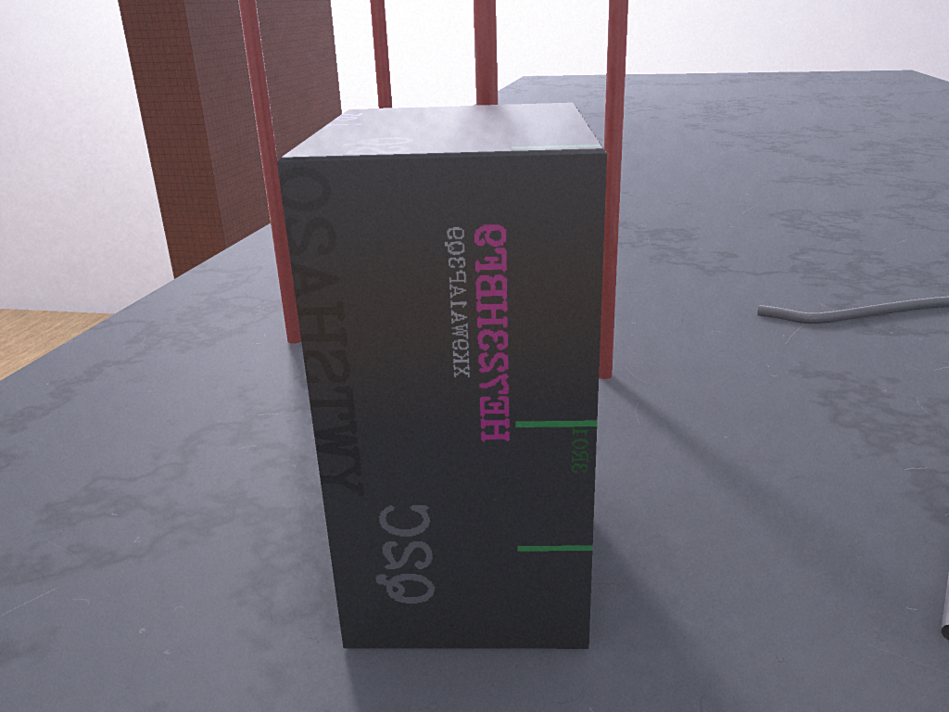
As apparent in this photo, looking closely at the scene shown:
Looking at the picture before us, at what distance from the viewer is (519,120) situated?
18.7 cm

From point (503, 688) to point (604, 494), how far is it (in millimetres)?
89

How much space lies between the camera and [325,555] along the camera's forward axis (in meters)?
0.240

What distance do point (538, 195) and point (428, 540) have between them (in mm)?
87

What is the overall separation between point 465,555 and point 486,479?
0.074ft

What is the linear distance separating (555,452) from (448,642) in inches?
2.49

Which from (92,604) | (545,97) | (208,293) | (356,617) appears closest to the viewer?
(356,617)

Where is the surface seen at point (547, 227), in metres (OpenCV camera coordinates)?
(0.015, -0.026, 0.156)

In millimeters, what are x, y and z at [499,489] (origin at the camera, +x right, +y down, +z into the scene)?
(6, 31, 182)

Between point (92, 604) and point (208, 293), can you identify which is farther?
point (208, 293)

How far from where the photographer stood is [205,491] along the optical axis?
0.274 meters

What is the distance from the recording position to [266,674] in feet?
0.651

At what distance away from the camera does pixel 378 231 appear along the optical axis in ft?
0.516

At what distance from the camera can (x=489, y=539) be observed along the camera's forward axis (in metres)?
0.188

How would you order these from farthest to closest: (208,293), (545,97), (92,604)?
1. (545,97)
2. (208,293)
3. (92,604)

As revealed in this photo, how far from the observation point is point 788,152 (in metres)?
0.805

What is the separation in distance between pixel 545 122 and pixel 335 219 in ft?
0.191

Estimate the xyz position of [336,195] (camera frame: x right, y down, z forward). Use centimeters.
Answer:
(-2.7, -3.2, 15.5)

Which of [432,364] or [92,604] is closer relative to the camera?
[432,364]

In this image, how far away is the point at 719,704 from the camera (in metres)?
0.186

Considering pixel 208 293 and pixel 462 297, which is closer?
pixel 462 297

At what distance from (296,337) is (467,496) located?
0.755ft

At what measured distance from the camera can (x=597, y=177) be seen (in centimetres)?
15.1
